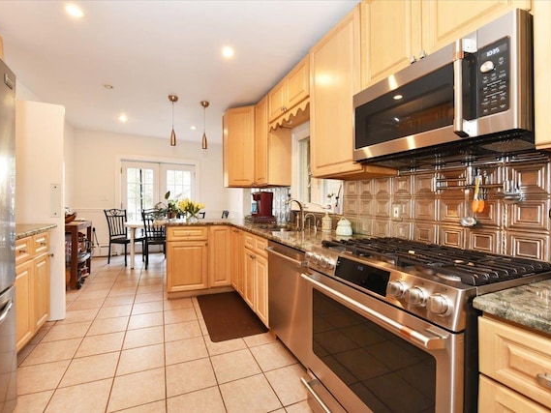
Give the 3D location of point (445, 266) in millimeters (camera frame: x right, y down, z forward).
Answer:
(629, 222, 1007)

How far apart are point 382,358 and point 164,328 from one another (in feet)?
6.48

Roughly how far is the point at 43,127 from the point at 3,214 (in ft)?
5.32

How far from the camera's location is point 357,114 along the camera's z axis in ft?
5.26

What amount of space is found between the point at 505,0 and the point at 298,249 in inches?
55.9

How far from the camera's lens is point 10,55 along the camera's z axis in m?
2.43

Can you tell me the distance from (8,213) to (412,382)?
1.93m

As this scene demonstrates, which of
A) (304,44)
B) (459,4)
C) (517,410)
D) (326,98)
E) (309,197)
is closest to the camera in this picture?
(517,410)

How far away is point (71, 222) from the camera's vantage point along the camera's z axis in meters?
3.48

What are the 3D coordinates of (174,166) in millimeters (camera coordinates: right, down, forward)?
(-2307, -907, 6015)

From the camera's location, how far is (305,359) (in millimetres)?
1670

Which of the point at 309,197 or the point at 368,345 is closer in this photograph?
the point at 368,345

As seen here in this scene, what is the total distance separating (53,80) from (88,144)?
8.09ft

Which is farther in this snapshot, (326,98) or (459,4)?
(326,98)

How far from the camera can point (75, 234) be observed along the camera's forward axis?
3272 millimetres

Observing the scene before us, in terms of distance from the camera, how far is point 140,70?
276 centimetres

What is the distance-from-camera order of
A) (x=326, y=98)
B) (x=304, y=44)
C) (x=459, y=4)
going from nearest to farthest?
(x=459, y=4)
(x=326, y=98)
(x=304, y=44)

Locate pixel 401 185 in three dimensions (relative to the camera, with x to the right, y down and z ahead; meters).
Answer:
(0.82, -0.14, 1.77)

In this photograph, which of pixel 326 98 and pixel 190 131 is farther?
pixel 190 131

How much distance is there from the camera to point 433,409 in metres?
0.87

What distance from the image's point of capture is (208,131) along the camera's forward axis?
516cm

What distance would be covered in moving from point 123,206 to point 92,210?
1.81 feet

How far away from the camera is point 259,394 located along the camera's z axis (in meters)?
1.58
